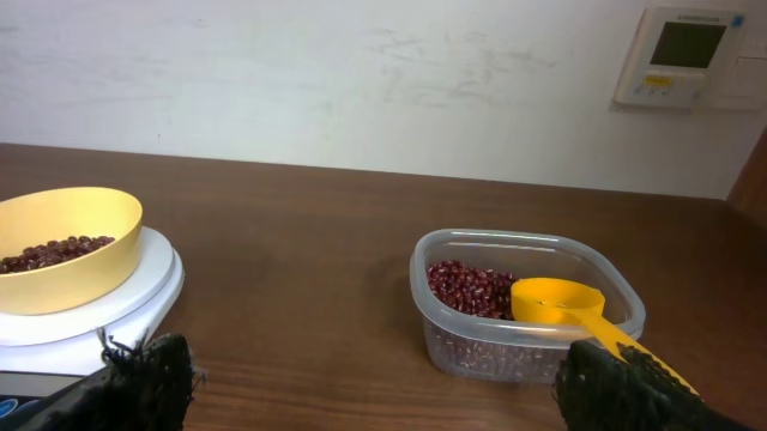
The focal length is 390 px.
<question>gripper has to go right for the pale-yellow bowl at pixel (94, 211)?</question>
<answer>no</answer>
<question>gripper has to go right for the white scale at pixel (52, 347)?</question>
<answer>no</answer>
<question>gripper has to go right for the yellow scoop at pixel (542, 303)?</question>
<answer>yes</answer>
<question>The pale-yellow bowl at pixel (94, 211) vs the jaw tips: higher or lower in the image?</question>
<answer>higher</answer>
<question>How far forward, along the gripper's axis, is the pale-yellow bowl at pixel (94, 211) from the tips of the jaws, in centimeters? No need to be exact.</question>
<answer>23</answer>
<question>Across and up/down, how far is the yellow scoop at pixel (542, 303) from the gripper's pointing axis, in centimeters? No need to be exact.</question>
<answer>right 11; down 10</answer>
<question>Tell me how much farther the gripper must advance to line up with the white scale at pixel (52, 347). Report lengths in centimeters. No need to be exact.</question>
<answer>13</answer>
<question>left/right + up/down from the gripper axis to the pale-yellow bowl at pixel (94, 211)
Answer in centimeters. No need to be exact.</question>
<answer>left 25; down 6</answer>
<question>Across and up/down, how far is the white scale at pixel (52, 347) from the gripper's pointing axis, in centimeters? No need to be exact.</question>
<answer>left 22; down 12</answer>
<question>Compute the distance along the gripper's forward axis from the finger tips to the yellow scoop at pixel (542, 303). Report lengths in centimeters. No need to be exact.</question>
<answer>15</answer>
